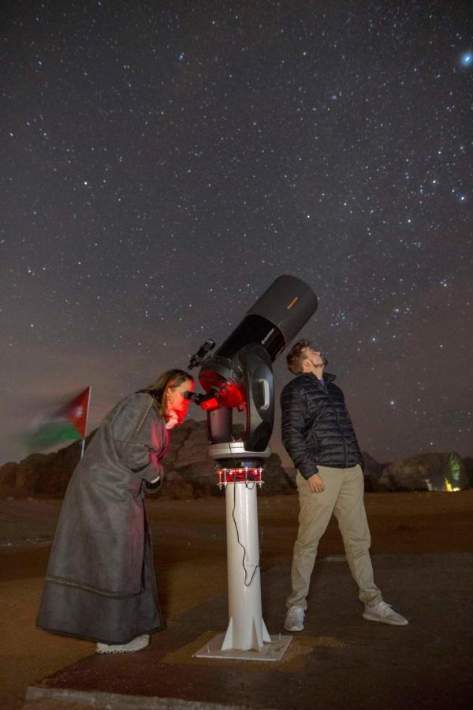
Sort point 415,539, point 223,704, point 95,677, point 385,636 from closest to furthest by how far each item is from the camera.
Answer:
1. point 223,704
2. point 95,677
3. point 385,636
4. point 415,539

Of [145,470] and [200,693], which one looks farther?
[145,470]

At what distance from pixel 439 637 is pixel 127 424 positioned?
2368 mm

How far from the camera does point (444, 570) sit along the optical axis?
19.1 ft

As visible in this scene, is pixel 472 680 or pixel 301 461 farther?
pixel 301 461

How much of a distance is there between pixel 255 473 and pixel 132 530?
2.95ft

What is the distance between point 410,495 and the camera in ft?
119

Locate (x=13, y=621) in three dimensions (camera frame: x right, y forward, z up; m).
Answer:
(-2.07, 5.07, -2.48)

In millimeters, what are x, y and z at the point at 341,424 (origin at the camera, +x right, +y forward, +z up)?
(815, 4219, -534)

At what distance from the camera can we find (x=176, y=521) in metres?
21.4

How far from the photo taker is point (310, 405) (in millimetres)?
4191

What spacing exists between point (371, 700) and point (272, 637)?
3.89 feet

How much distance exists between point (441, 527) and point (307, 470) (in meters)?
13.1

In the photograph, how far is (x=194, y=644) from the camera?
11.5ft

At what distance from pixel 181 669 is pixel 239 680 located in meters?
0.40

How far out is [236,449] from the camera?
11.3 feet

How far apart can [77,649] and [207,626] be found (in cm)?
111

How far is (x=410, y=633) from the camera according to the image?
351 cm

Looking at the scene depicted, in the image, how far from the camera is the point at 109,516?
3.51 m

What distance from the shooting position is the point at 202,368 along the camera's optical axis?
367 centimetres

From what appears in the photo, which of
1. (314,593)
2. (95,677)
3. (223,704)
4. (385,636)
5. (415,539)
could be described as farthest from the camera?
(415,539)

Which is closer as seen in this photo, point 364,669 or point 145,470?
point 364,669

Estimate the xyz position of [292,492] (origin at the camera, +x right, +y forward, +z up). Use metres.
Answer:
(4.61, 44.59, -11.26)
